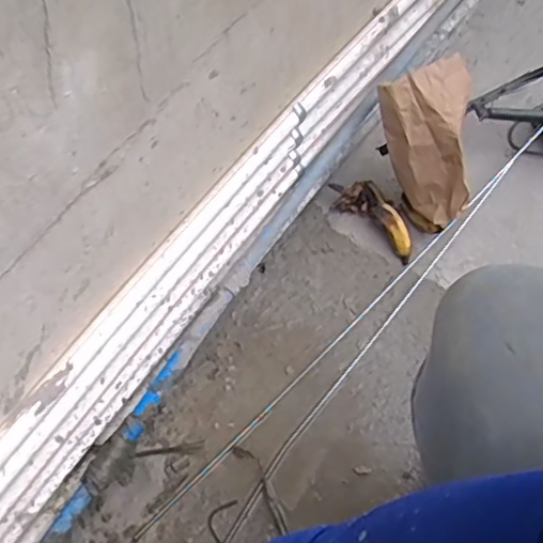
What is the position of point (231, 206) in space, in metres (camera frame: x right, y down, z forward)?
(-0.048, -0.078, 0.769)

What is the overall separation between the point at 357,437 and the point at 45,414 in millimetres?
428

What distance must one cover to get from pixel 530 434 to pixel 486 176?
710mm

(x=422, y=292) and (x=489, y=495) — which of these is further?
(x=422, y=292)

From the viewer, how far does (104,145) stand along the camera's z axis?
535mm

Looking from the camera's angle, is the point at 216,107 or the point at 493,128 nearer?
the point at 216,107

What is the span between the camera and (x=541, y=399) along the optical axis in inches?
17.25

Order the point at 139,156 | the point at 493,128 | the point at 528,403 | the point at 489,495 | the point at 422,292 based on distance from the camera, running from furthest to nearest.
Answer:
the point at 493,128
the point at 422,292
the point at 139,156
the point at 528,403
the point at 489,495

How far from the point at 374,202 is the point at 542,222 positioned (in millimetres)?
301

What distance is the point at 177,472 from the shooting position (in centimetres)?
86.3

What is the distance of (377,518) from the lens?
44.9 centimetres

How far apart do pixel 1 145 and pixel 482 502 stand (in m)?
0.378

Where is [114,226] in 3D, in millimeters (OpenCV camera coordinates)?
(-148, -43, 611)

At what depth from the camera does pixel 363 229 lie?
1041mm

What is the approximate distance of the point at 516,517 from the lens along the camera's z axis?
346 mm

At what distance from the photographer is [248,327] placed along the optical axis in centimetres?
96.0

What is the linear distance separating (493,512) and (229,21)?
0.465 meters

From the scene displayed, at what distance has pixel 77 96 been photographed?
1.540ft

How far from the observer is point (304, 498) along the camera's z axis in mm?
849

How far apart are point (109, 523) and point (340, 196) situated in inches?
22.98

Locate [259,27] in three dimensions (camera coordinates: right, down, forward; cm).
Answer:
(-1.3, -25.1, 64.7)

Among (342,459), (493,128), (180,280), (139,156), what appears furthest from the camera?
(493,128)

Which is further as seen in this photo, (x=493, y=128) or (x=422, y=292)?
(x=493, y=128)
